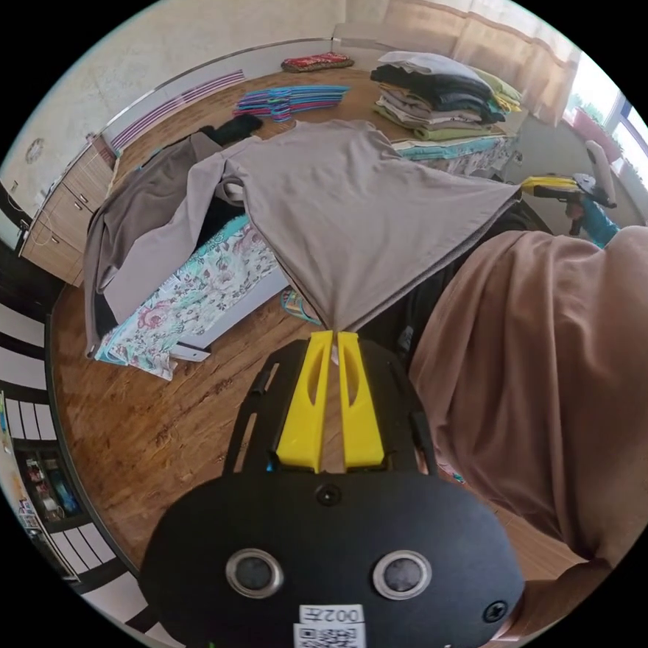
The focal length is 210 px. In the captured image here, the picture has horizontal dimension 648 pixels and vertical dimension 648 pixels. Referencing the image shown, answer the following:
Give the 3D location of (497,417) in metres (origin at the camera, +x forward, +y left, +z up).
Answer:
(0.133, -0.154, -0.082)

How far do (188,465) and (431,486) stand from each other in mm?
1200

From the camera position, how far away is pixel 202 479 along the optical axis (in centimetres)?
73.9

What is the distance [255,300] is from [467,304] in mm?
765

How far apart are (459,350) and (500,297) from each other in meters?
0.07

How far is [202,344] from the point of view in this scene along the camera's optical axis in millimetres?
821

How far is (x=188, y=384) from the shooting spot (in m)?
0.87

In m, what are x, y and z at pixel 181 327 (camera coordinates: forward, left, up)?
(0.547, 0.431, -0.007)

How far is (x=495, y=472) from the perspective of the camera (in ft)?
0.39

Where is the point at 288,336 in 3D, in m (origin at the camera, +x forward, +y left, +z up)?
(0.904, 0.157, -0.052)

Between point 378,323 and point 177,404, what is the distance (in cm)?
107.6

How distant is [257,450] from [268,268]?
65.2 cm

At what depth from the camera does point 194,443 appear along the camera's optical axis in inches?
31.05

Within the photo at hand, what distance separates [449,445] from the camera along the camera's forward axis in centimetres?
18.0

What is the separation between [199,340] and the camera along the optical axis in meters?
0.77

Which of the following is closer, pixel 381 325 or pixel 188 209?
pixel 381 325

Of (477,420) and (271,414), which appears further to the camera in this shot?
(477,420)

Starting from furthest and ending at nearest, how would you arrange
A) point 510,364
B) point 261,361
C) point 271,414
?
1. point 261,361
2. point 510,364
3. point 271,414

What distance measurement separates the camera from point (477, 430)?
0.489ft

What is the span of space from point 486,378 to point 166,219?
65.9cm

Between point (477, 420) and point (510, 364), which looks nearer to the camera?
point (510, 364)

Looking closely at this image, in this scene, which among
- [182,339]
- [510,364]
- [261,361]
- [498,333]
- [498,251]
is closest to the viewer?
[510,364]

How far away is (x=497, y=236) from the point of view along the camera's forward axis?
22.6 cm
